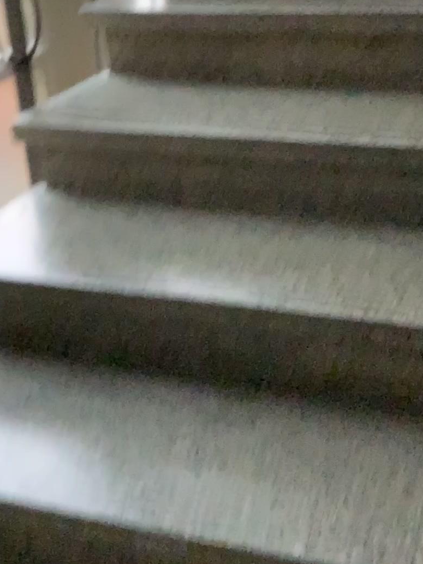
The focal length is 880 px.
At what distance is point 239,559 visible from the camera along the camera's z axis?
1.16 metres

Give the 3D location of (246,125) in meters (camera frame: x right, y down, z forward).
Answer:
(0.07, -0.29, 1.59)

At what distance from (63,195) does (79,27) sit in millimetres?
933

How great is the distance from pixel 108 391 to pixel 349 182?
0.54 m

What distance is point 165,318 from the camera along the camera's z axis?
1.42 metres

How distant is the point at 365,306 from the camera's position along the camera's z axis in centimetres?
129

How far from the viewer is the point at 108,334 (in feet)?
4.89

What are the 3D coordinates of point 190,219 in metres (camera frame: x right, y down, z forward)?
(-0.04, -0.11, 1.59)

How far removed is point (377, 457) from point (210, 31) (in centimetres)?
99

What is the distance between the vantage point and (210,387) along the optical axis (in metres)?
1.40

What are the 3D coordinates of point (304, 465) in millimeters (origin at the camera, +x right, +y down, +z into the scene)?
(126, 247, 1223)

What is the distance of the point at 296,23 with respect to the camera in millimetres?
1736

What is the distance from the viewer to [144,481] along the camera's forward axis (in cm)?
122

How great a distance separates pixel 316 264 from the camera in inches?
55.0

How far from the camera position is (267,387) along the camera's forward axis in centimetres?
139
